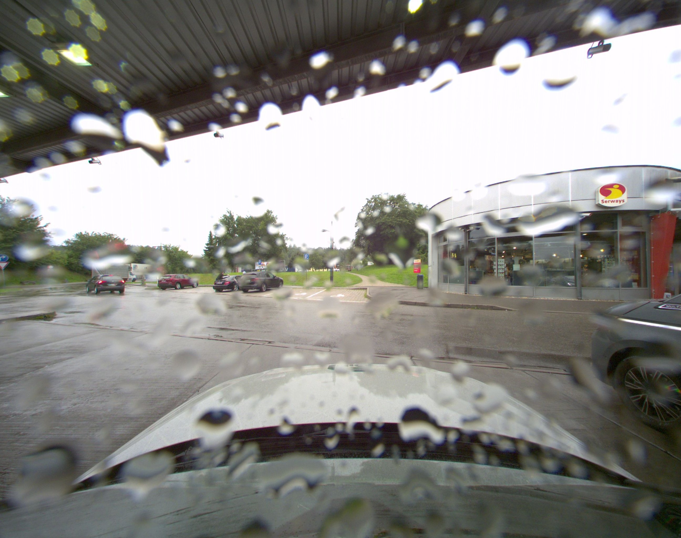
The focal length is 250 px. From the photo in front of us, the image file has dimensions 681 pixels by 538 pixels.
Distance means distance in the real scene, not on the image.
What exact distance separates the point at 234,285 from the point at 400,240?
2956cm

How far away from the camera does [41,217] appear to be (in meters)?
41.2

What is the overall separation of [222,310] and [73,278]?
63.2m

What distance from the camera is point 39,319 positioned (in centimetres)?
859

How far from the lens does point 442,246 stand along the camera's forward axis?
1676cm

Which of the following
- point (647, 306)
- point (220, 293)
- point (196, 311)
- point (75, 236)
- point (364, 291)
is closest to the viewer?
point (647, 306)

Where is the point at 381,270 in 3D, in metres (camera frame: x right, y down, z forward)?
(4.94, 0.46, 34.28)

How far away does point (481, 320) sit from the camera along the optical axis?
740 centimetres

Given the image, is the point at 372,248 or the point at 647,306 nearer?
the point at 647,306

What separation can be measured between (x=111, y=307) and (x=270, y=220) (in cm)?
4178

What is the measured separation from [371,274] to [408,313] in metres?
25.0

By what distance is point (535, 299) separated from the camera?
1097 cm

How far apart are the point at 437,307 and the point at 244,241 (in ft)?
154

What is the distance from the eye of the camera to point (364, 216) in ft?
143

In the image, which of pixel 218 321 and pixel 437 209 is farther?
pixel 437 209

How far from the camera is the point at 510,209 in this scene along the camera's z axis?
11901mm

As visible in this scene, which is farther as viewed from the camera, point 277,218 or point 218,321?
point 277,218

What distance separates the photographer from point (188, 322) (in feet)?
25.8

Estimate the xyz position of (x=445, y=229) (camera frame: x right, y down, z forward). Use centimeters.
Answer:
(602, -223, 1529)

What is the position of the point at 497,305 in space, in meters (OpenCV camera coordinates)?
(5.68, 1.38, 9.50)

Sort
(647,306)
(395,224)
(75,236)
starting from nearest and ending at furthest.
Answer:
(647,306), (395,224), (75,236)

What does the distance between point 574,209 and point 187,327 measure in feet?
49.1

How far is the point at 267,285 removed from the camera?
2117 centimetres
